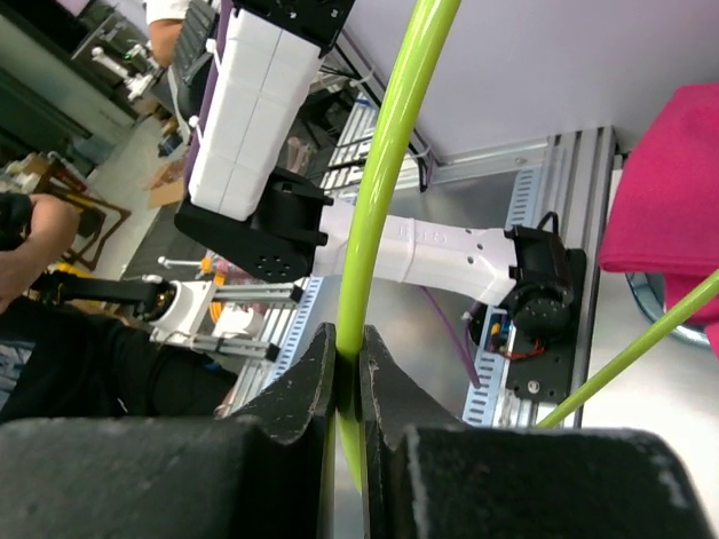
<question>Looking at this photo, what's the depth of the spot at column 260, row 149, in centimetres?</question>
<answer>In this image, the depth of the spot at column 260, row 149 is roughly 32.0 centimetres.</answer>
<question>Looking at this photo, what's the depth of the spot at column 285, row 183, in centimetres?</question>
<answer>In this image, the depth of the spot at column 285, row 183 is roughly 41.7 centimetres.</answer>
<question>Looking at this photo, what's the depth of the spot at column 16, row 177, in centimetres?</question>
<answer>In this image, the depth of the spot at column 16, row 177 is roughly 378.2 centimetres.</answer>
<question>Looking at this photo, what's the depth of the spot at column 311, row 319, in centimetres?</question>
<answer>In this image, the depth of the spot at column 311, row 319 is roughly 79.9 centimetres.</answer>
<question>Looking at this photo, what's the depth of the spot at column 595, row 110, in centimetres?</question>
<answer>In this image, the depth of the spot at column 595, row 110 is roughly 62.6 centimetres.</answer>
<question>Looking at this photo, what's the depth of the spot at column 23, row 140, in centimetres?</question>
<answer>In this image, the depth of the spot at column 23, row 140 is roughly 428.9 centimetres.</answer>
